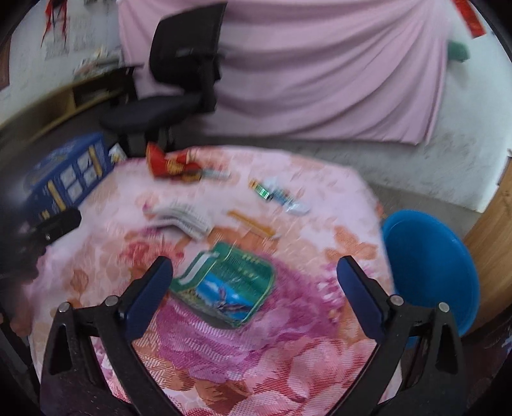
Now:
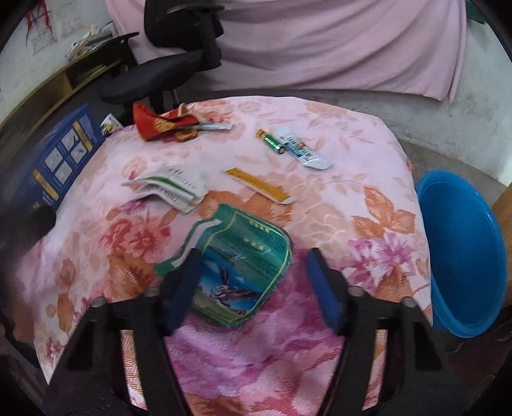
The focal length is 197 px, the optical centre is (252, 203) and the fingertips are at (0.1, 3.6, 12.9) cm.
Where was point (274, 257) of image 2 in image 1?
[262, 281]
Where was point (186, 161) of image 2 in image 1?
[193, 200]
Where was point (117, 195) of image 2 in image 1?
[133, 221]
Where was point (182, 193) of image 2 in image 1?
[196, 225]
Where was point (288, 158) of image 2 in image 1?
[275, 204]
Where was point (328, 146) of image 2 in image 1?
[307, 194]
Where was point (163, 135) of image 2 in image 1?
[171, 175]
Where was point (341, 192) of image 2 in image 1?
[316, 230]
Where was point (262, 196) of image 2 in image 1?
[254, 233]
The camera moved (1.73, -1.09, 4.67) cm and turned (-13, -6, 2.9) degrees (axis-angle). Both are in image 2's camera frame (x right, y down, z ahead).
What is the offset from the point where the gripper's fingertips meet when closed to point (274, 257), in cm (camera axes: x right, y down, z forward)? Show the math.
In image 1: (262, 281)
Lens distortion: too large to triangulate
Depth by eye ≈ 11.2 cm
Right of the camera = (x − centre x) × depth / focal length = (274 − 252) × 11.2 / 197 = 1.3 cm
Down from the camera = (y − centre y) × depth / focal length = (257 − 203) × 11.2 / 197 = 3.1 cm
Offset = (right, down, depth) − fingertips = (1.3, 3.1, 11.2) − (0.1, 3.6, 12.9) = (1.2, -0.5, -1.7) cm
Between the fingers? yes
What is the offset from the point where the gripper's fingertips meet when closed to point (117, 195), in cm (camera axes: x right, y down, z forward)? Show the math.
In image 1: (133, 221)
Lens distortion: too large to triangulate
Depth by eye ≈ 15.9 cm
Right of the camera ≈ -13.1 cm
Down from the camera ≈ -0.8 cm
Offset = (right, down, depth) − fingertips = (-13.1, -0.8, 15.9) − (0.1, 3.6, 12.9) = (-13.2, -4.4, 3.0) cm
Between the fingers? no
